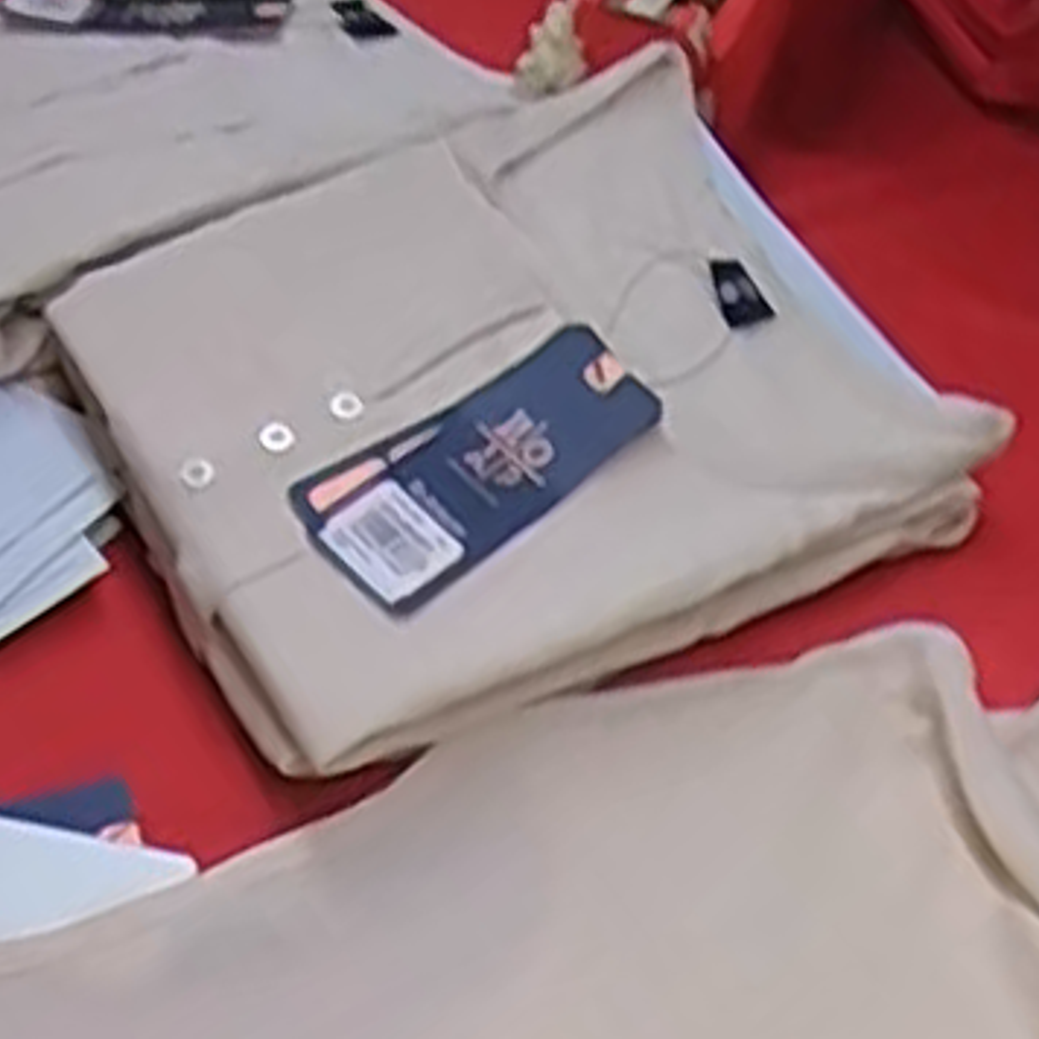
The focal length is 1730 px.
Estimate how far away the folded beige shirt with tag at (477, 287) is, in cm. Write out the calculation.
Edge pixels: (239, 723), (1011, 419)
True size ≈ 28.4 cm
Size in the image = √((1011 − 239)² + (723 − 419)²) = 830 px
Depth = focal length × true size / size in the image = 1730 × 28.4 / 830 = 59.2 cm
